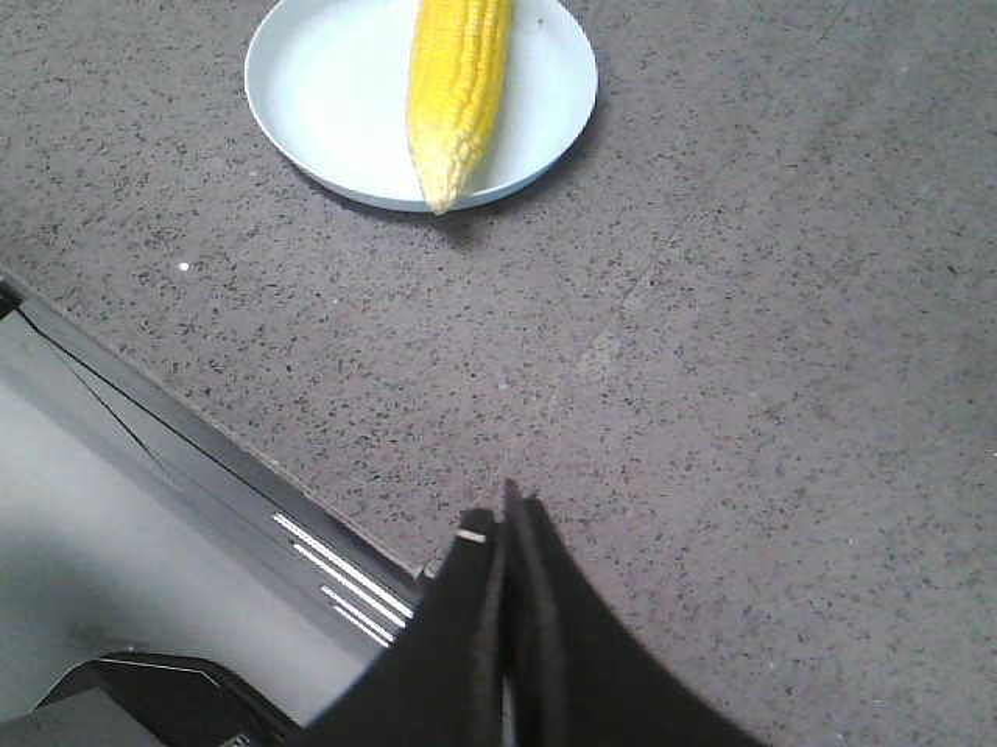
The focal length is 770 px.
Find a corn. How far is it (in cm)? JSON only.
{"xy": [461, 35], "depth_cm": 37.2}
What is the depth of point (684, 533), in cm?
31.1
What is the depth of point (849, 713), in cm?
28.2
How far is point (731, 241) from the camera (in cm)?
38.6
